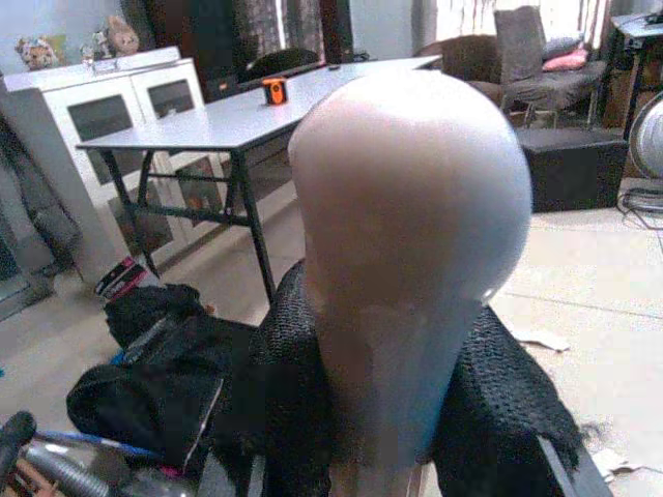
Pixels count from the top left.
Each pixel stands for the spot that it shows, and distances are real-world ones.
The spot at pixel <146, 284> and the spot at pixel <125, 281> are 5.4 centimetres apart.
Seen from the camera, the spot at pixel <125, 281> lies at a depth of 117.1 centimetres.
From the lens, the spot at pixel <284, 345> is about 6.3 centimetres away.
